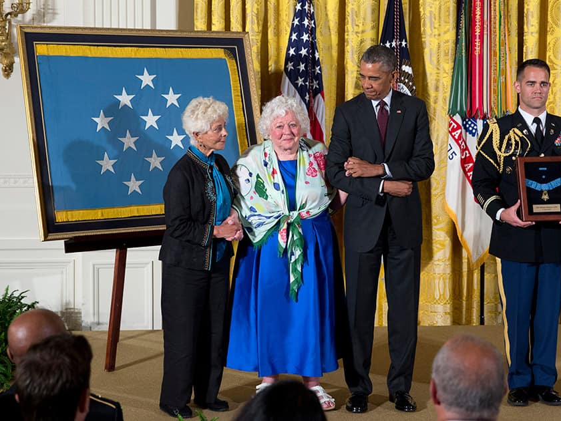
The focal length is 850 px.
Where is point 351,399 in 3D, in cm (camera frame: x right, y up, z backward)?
(35, -94, -421)

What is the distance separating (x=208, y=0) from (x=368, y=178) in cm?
268

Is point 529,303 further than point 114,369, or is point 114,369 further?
point 114,369

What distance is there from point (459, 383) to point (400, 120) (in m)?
2.44

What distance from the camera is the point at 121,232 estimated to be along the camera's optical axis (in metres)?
4.73

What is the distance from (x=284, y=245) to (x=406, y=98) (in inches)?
37.7

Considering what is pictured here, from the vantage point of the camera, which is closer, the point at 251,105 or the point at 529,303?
the point at 529,303

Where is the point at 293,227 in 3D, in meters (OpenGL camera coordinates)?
(0.06, -0.08, -4.14)

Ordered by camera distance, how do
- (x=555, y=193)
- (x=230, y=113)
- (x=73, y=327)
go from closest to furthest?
(x=555, y=193)
(x=230, y=113)
(x=73, y=327)

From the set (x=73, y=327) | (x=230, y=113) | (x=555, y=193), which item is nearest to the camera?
(x=555, y=193)

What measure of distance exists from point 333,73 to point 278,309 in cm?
260

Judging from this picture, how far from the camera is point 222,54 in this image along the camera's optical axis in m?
5.12

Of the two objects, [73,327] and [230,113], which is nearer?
[230,113]

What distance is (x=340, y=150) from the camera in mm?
4243

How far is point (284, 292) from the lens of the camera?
13.8 ft

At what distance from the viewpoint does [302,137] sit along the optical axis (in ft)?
14.6

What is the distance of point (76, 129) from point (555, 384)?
2.97 meters

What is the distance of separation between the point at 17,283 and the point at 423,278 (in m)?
2.96

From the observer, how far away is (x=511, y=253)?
168 inches

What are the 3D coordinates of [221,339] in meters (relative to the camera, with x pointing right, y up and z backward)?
(-0.29, -0.64, -4.23)

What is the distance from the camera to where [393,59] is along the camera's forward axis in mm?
4119

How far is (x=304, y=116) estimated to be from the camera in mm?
4233

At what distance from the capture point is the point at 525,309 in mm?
4283
